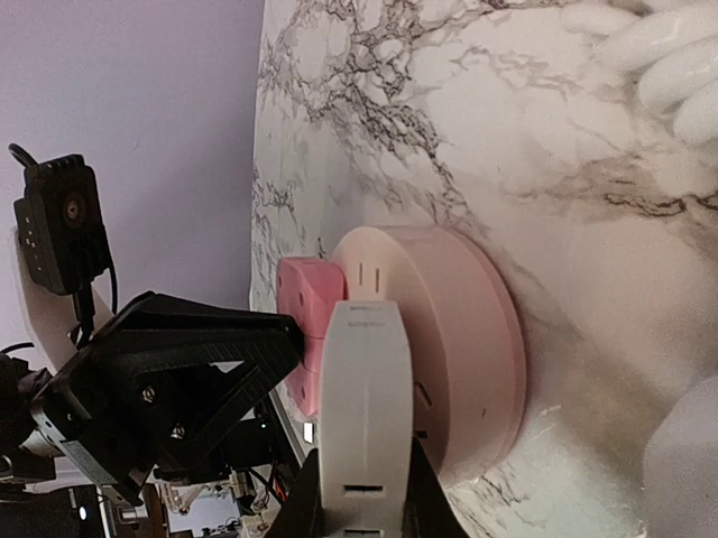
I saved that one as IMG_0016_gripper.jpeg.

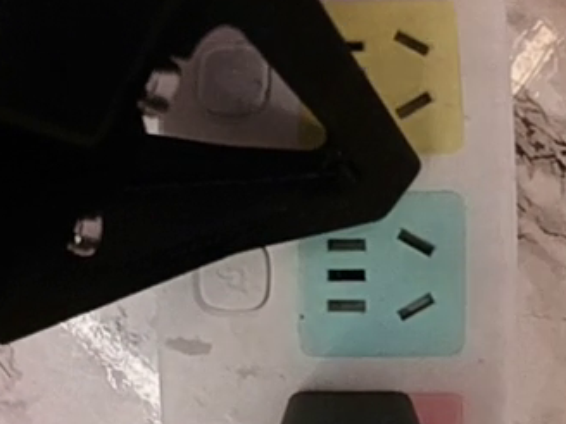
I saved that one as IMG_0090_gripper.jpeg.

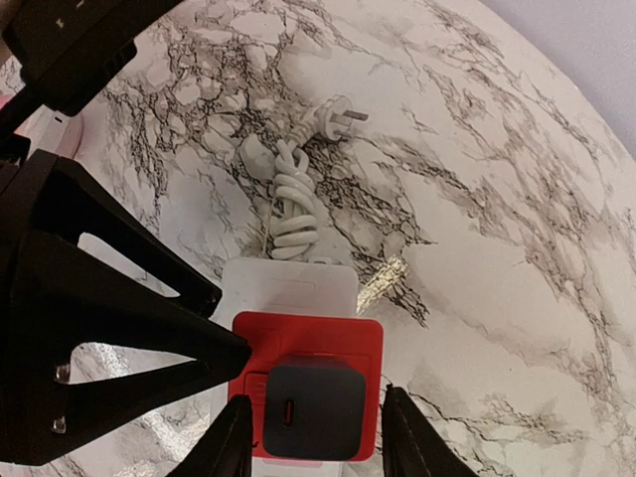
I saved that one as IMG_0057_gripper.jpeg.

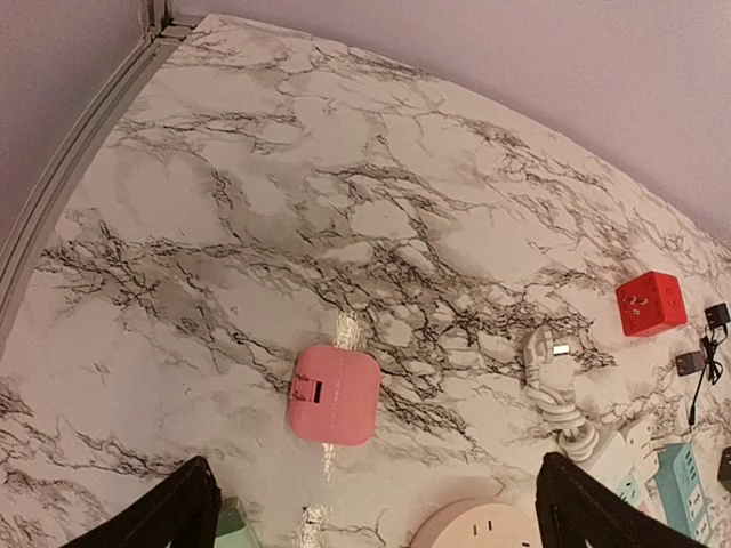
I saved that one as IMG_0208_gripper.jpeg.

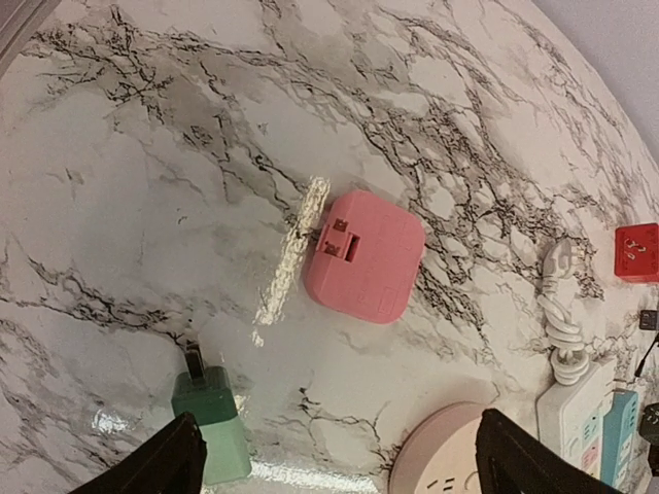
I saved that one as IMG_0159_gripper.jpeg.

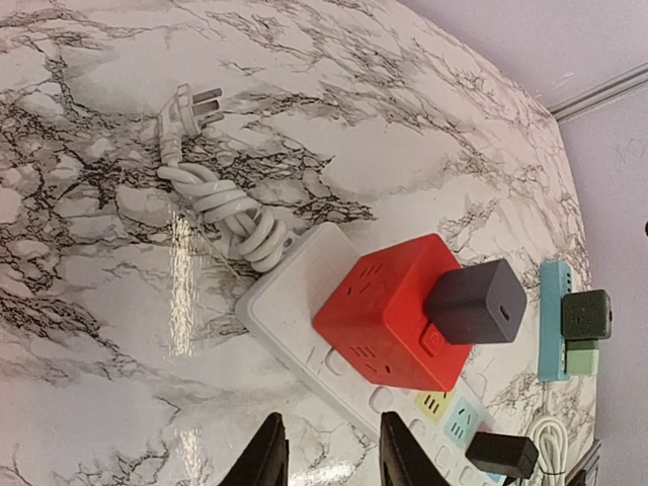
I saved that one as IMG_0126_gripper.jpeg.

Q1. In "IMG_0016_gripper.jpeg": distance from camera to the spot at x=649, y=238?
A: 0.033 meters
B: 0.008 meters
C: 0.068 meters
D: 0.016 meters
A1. C

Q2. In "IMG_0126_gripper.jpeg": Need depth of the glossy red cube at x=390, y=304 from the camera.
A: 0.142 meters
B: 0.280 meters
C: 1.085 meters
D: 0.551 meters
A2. A

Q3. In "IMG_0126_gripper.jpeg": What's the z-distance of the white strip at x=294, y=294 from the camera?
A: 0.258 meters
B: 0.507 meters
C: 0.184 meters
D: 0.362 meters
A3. C

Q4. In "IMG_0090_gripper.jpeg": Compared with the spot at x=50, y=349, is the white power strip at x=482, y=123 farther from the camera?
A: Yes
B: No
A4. B

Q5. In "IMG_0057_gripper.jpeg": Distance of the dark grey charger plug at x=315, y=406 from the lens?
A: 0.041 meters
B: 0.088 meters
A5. B

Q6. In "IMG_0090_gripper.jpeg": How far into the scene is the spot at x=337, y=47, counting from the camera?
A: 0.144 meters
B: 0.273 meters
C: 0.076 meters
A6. C

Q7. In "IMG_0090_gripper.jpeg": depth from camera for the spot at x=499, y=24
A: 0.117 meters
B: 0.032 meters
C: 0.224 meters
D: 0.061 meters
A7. A

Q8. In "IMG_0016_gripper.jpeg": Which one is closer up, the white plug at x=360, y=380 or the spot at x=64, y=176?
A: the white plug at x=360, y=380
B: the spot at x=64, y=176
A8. A

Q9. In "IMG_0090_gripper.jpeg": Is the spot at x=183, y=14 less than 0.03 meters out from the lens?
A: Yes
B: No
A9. B

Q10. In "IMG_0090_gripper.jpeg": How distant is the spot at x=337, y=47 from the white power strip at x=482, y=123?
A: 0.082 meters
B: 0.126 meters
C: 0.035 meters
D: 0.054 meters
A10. D

